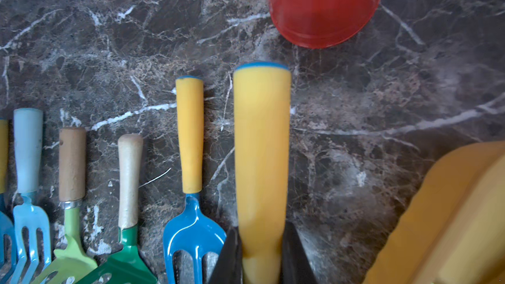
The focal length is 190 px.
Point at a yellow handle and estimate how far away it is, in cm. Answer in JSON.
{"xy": [189, 85], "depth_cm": 17.8}
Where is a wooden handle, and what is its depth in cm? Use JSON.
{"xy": [71, 135], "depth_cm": 22.2}
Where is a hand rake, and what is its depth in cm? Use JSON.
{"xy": [193, 234], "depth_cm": 18.6}
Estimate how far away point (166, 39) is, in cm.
21.5
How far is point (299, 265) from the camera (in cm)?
7.0
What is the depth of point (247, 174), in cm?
7.6
